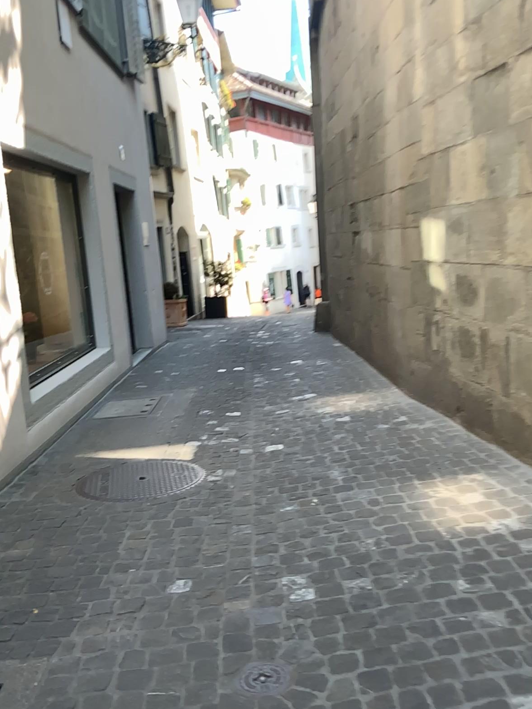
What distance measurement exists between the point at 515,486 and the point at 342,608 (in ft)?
4.30

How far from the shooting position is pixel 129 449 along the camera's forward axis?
4.79 meters

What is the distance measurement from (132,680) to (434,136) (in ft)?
12.0

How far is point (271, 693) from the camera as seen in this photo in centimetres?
214

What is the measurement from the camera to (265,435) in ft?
16.1

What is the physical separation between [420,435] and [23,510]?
7.63 feet

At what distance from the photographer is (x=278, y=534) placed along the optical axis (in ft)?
10.6

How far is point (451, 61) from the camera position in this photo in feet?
13.8

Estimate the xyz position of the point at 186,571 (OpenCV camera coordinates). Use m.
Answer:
(-0.32, 0.87, 2.97)

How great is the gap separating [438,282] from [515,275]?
1.14 m

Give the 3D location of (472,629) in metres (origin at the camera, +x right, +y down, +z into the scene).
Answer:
(0.65, 0.87, 2.32)

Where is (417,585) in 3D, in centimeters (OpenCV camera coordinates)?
(55, 83, 263)

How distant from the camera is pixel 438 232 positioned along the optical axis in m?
4.67

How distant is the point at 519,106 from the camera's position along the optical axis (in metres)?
3.44

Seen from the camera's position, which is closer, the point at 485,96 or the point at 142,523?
the point at 142,523

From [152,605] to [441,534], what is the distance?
1.20 m

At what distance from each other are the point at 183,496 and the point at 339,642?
1.65 metres

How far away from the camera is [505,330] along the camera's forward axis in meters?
3.80

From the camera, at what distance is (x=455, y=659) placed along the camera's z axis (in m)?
2.18
